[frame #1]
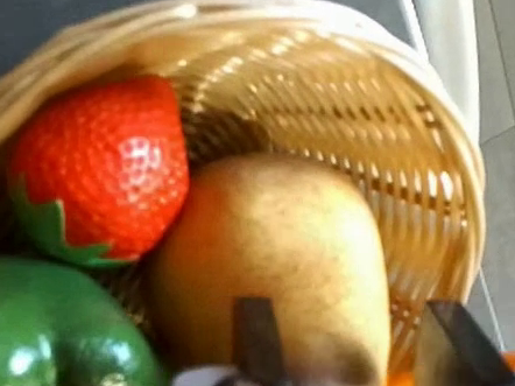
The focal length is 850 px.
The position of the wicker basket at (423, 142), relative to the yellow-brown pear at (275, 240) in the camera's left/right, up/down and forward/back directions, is 3.6 cm to the right, 2.4 cm up and 0.9 cm forward.
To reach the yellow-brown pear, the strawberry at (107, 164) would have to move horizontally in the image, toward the right.
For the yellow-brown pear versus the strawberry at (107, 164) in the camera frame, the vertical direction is down.
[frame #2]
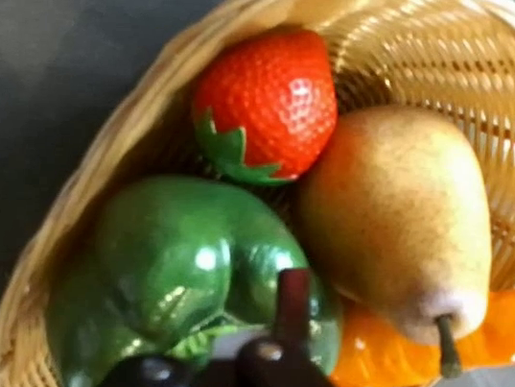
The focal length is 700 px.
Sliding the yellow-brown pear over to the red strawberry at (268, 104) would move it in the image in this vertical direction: up.
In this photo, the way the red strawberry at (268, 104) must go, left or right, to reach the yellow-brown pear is right.
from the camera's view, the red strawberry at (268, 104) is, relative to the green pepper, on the right.
